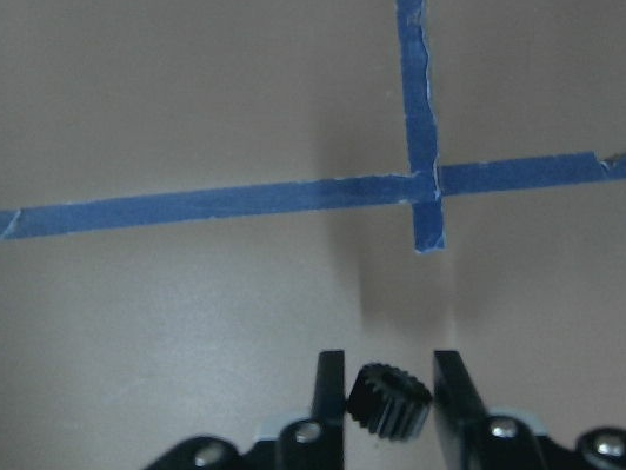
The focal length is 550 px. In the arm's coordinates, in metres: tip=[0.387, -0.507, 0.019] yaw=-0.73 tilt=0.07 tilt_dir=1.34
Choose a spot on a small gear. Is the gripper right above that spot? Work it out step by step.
Small gear: pixel (388, 402)
Where the gripper would land: (388, 384)
Offset right in the picture ≈ -0.001 m
Offset up in the picture ≈ 0.002 m
Picture right, in the arm's axes = (cos(yaw), sin(yaw)) = (cos(-0.73), sin(-0.73)) = (0.745, -0.667)
Picture up, in the arm's axes = (-sin(yaw), cos(yaw)) = (0.667, 0.745)
Move = offset right * picture right + offset up * picture up = -0.001 * (0.745, -0.667) + 0.002 * (0.667, 0.745) = (0.001, 0.002) m
Target = tip + move = (0.387, -0.507) + (0.001, 0.002) = (0.388, -0.505) m
Length of the move = sqrt(0.001^2 + 0.002^2) = 0.002 m
Lined up (within 0.02 m)? 0.002 < 0.02, so yes
